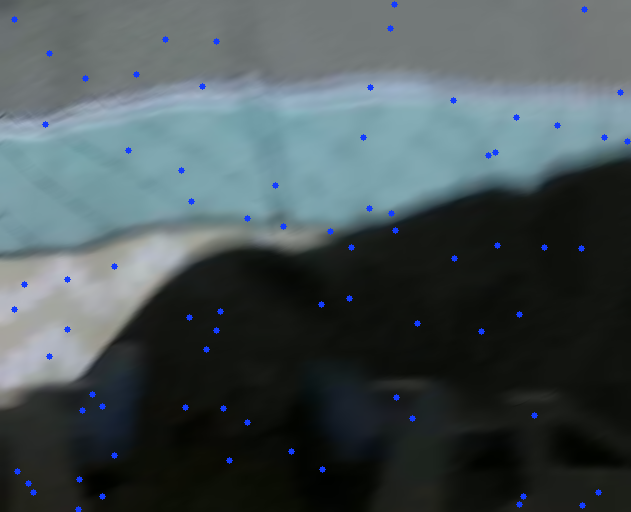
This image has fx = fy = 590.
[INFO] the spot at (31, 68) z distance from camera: 26.3 centimetres
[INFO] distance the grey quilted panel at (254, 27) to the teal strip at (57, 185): 13.9 centimetres
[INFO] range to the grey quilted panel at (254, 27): 29.0 centimetres
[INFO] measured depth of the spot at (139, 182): 21.9 centimetres
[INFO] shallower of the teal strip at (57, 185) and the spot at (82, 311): the spot at (82, 311)
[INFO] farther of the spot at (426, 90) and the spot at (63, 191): the spot at (426, 90)
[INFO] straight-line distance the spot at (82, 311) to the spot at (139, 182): 6.1 centimetres
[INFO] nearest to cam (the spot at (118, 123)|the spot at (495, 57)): the spot at (118, 123)
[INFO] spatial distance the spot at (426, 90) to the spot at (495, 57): 5.7 centimetres
